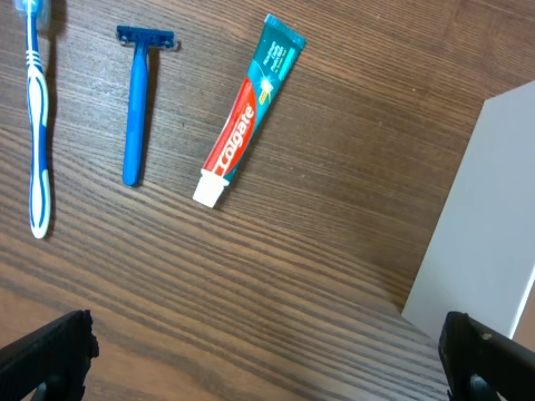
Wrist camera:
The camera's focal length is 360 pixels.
**If this photo were rotated a full 360 degrees, would the blue-and-white toothbrush located at (37, 94) end up to the right or left of the blue razor located at (148, 38)?
A. left B. right**
A

**If the toothpaste tube located at (282, 43) and the blue razor located at (148, 38) were swept leftward together in the camera's view, which of the blue razor located at (148, 38) or the toothpaste tube located at (282, 43) would be at the back, liable to be bumped from behind?
A. the toothpaste tube B. the blue razor**
A

**If the image were rotated by four quarter turns, would the blue-and-white toothbrush located at (37, 94) sit on the left or right?
A. right B. left**
B

